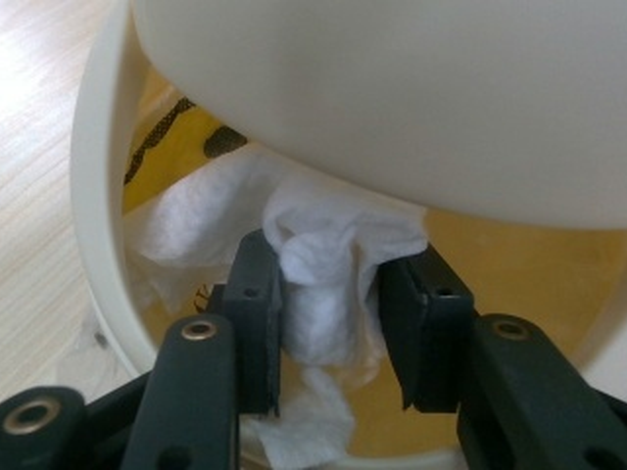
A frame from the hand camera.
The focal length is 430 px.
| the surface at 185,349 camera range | 2.6 inches |
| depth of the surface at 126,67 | 3.0 inches |
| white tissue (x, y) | 320,292 |
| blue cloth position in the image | not in frame |
